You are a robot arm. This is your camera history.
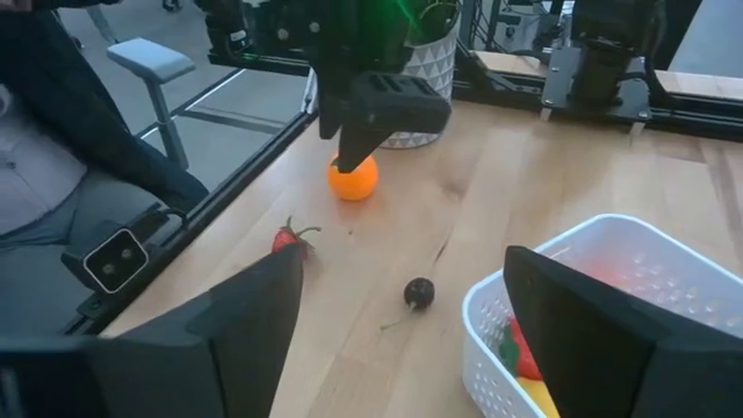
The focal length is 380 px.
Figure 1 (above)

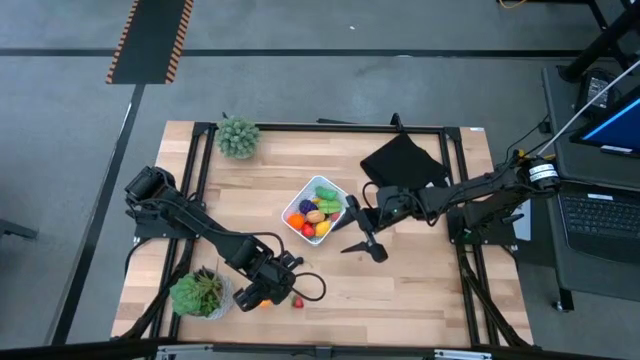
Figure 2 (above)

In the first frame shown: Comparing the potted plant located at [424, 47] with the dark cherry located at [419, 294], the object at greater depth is the potted plant.
